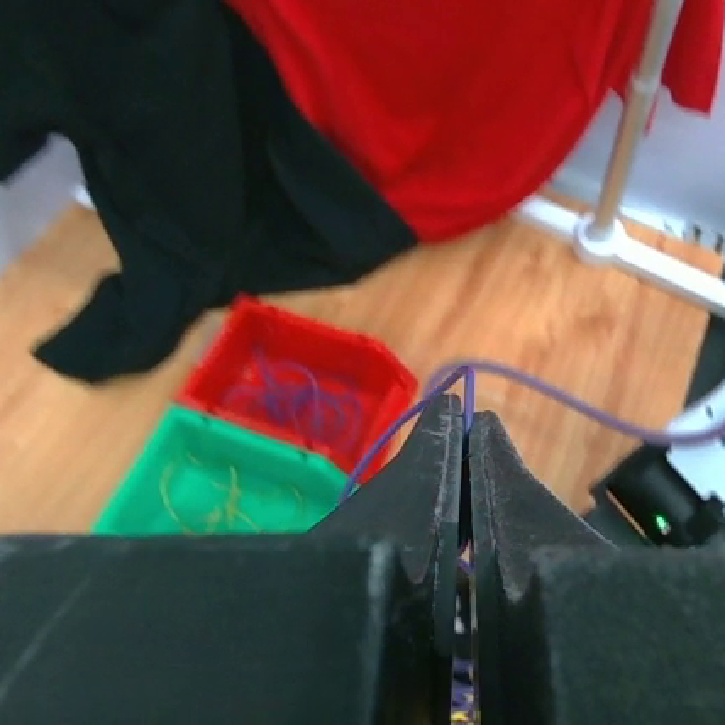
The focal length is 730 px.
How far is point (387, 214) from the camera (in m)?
0.759
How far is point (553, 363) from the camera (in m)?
0.759
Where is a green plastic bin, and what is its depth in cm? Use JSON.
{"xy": [219, 480], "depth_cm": 65.6}
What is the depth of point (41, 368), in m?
0.703
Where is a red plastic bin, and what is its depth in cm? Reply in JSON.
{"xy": [293, 378], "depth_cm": 71.8}
